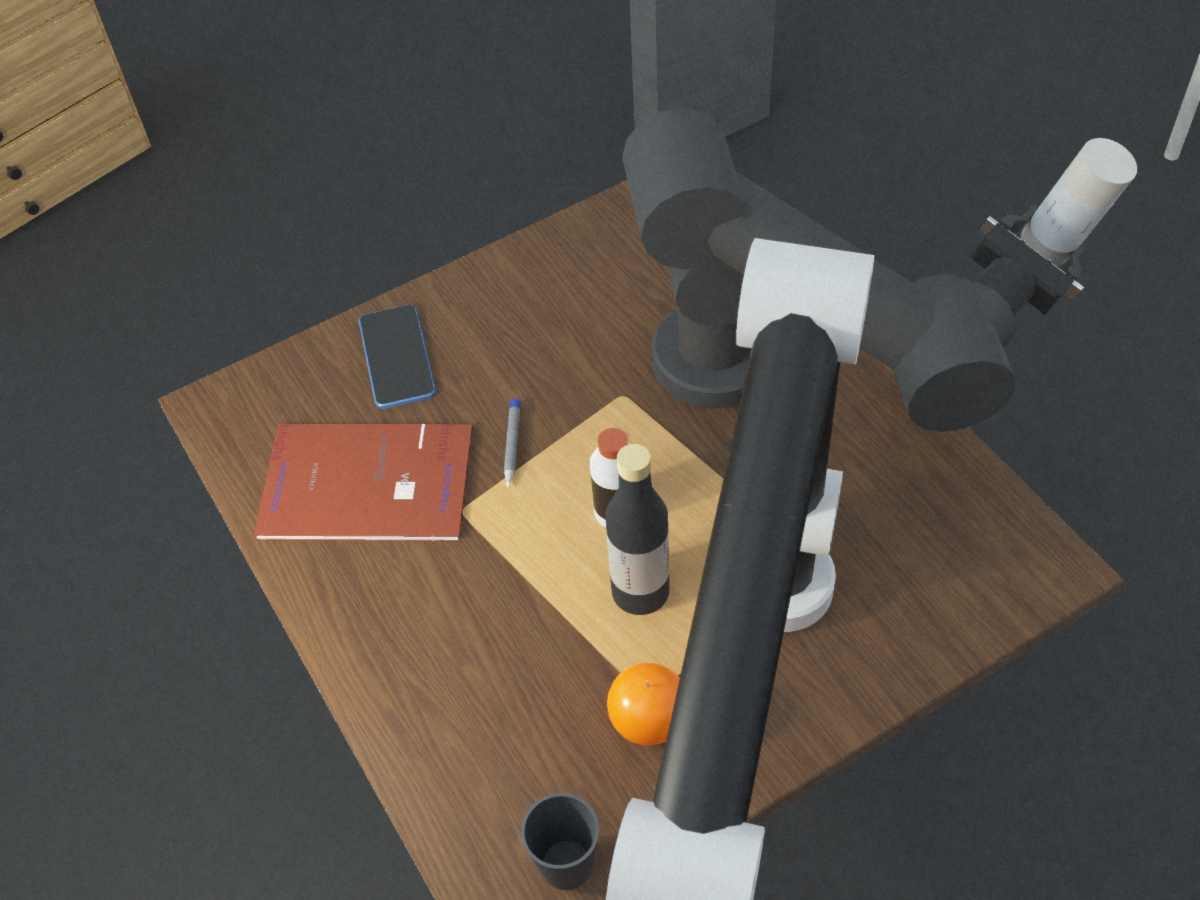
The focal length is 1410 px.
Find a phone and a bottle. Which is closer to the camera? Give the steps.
Phone: pixel (396, 357), depth: about 164.8 cm
Bottle: pixel (637, 536), depth: about 131.8 cm
Compare the depths: 131.8 < 164.8
Closer: bottle
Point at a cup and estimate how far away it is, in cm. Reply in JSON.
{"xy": [561, 839], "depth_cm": 128.9}
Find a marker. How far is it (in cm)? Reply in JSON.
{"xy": [512, 440], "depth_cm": 155.9}
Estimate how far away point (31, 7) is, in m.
2.592
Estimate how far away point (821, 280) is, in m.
0.998
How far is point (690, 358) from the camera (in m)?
1.579
